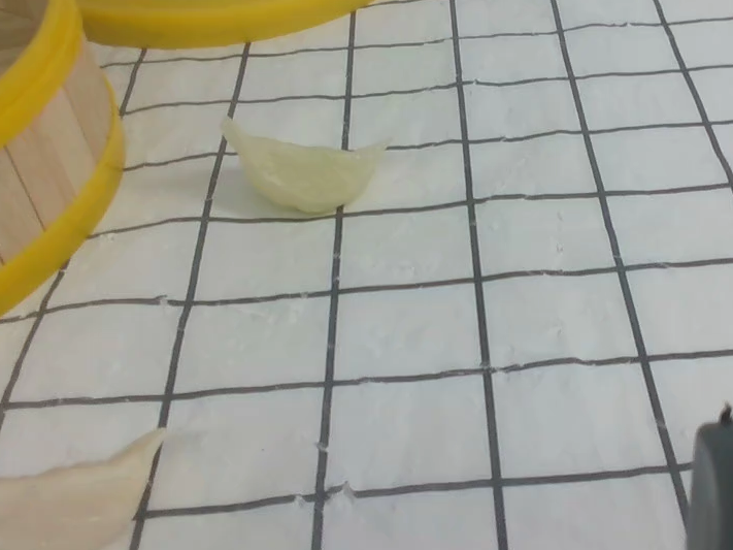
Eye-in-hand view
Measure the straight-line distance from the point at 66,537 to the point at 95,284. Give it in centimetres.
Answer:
About 10.7 centimetres, straight-line.
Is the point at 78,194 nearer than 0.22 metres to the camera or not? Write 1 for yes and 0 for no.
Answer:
0
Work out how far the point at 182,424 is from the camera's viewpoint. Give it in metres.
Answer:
0.287 metres from the camera.
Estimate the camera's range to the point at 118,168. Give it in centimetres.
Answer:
Roughly 38.1 centimetres from the viewpoint.
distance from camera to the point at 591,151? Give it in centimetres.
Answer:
It's 36.1 centimetres away.
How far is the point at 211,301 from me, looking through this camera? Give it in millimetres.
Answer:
I'd estimate 324 millimetres.
